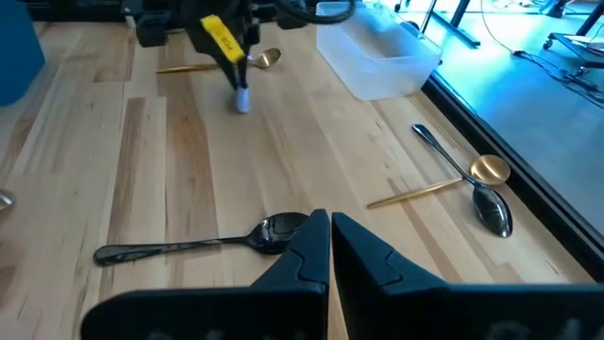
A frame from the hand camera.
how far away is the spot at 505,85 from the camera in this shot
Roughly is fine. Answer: Approx. 231 centimeters.
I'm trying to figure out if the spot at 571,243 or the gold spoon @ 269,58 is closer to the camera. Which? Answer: The spot at 571,243.
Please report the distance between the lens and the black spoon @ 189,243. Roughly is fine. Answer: Approx. 25 centimeters.
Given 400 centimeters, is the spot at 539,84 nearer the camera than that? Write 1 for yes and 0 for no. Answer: 1
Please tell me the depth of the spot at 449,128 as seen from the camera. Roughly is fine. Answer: Approx. 41 centimeters.
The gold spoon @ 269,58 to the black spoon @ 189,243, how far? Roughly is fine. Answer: Approx. 31 centimeters.
